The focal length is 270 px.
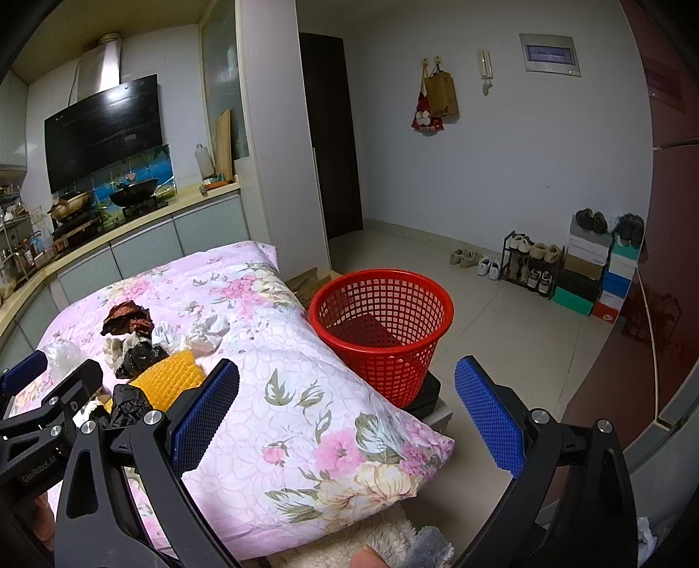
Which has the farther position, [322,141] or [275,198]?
[322,141]

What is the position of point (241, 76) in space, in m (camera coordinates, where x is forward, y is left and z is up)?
(0.830, 0.456, 0.908)

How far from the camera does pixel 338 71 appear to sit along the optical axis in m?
1.91

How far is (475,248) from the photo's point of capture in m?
1.92

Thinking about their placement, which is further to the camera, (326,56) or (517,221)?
(326,56)

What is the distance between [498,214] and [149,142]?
7.846 feet

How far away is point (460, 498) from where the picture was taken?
1.912ft

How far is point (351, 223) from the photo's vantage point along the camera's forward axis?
2660 millimetres

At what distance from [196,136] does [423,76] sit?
1709 millimetres

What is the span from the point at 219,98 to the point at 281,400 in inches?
63.41

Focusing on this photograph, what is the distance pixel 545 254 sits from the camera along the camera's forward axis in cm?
129.2

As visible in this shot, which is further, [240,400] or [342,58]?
[342,58]

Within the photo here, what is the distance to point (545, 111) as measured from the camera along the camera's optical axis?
1.04 meters

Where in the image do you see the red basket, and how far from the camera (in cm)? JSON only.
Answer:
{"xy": [382, 337], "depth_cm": 51.7}

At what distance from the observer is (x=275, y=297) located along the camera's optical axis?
0.39 metres

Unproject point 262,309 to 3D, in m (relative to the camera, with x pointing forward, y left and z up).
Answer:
(0.360, 0.117, -0.032)

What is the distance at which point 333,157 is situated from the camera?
7.407ft

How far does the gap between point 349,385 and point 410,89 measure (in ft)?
7.31
